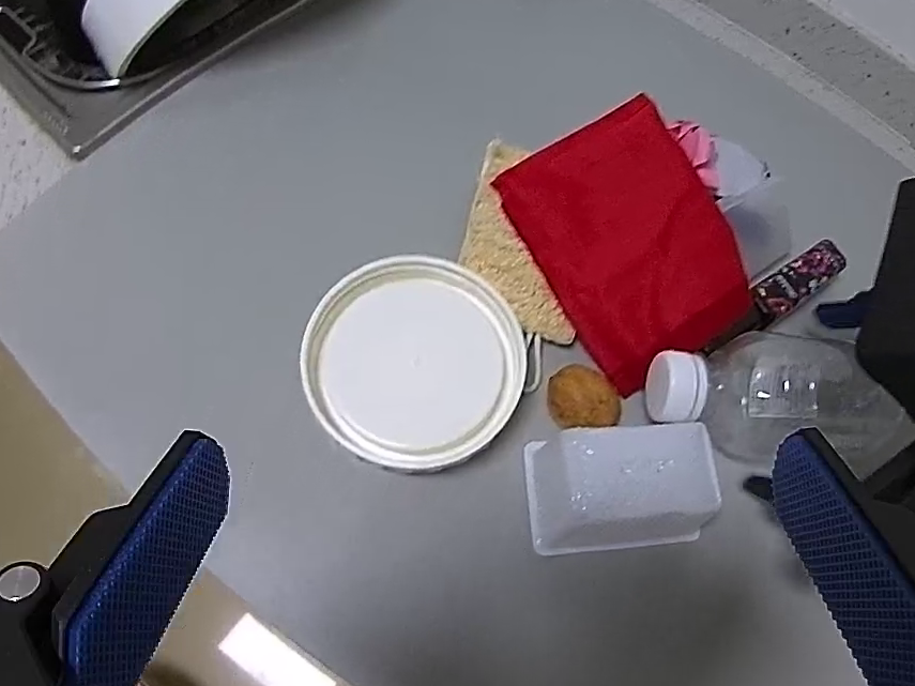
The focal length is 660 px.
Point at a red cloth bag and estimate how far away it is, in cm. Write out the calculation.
Position in the image: (615, 216)
Edge pixels: (554, 290), (711, 197)
Apparent size = √((711 − 554)² + (290 − 197)²) = 182 px
Actual size ≈ 9.1 cm
Depth = focal length × actual size / apparent size = 660 × 9.1 / 182 = 33.0 cm
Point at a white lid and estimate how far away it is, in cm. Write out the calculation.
Position in the image: (675, 391)
Edge pixels: (676, 351), (676, 422)
Apparent size = 422 − 351 = 71 px
Actual size ≈ 3.1 cm
Depth = focal length × actual size / apparent size = 660 × 3.1 / 71 = 28.8 cm
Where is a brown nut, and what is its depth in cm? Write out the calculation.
Position in the image: (580, 400)
Edge pixels: (547, 396), (618, 394)
Apparent size = √((618 − 547)² + (396 − 394)²) = 71 px
Actual size ≈ 3.2 cm
Depth = focal length × actual size / apparent size = 660 × 3.2 / 71 = 29.7 cm
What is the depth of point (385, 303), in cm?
29.2
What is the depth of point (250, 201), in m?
0.331
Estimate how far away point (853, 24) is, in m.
0.458
